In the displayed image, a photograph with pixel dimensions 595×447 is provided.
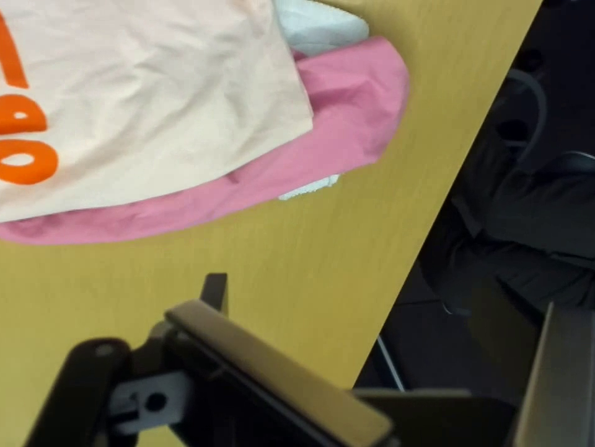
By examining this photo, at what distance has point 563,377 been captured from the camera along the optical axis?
3.74 inches

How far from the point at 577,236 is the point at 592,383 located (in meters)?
0.992

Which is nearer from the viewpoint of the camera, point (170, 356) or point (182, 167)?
point (170, 356)

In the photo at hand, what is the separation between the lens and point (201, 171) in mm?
334

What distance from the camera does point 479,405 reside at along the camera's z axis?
94 millimetres

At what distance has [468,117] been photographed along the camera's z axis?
0.460 metres

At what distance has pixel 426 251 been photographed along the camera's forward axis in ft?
3.778

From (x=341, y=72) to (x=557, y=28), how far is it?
1486 mm

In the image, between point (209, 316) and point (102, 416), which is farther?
point (209, 316)

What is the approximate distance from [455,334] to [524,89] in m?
1.074

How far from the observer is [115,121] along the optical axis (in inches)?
12.11

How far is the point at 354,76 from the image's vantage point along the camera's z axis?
36.8 cm

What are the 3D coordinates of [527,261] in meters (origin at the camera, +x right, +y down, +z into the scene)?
(0.505, 0.084, 1.041)

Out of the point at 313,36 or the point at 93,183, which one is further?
the point at 313,36

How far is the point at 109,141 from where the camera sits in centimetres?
31.1

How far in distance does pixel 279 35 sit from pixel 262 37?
0.053 ft

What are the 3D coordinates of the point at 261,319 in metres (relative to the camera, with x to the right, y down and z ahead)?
(-0.048, 0.126, 0.596)

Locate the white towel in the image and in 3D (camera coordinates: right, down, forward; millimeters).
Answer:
(322, 28), at (19, -154, 363)
